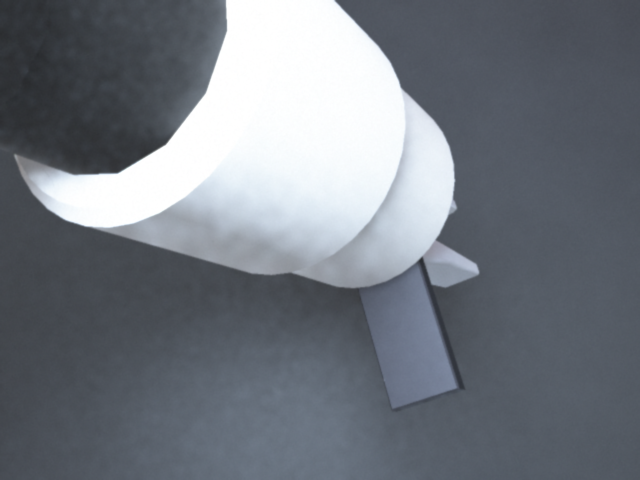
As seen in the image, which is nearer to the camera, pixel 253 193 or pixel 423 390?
pixel 253 193

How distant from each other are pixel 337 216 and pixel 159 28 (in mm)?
61

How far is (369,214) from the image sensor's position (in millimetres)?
165

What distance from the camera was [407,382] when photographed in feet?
0.669

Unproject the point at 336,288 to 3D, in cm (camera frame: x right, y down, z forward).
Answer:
(1.0, 2.9, 42.6)

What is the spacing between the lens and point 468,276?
28.1cm

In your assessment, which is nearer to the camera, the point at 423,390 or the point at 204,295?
the point at 423,390

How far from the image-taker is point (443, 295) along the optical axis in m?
0.425

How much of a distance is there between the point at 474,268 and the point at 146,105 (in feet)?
0.621

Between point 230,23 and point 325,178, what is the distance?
37 millimetres

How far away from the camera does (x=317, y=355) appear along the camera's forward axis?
0.416m

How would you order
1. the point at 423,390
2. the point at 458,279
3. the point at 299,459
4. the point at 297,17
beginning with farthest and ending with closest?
the point at 299,459 → the point at 458,279 → the point at 423,390 → the point at 297,17

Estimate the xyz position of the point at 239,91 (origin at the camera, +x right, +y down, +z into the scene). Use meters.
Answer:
(-0.013, -0.024, 0.118)

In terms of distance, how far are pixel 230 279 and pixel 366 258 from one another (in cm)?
24.7

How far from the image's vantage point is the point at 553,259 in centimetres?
43.1

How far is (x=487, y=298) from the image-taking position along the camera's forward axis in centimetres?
42.5

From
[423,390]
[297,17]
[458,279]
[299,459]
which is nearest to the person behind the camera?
[297,17]

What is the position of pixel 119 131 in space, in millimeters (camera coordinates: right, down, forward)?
(-32, -17, 116)

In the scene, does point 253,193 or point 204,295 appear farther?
point 204,295

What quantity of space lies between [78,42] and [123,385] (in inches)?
13.33

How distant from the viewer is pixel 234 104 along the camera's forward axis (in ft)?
0.389

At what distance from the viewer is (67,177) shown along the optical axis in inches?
5.27

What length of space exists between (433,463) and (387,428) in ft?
0.103
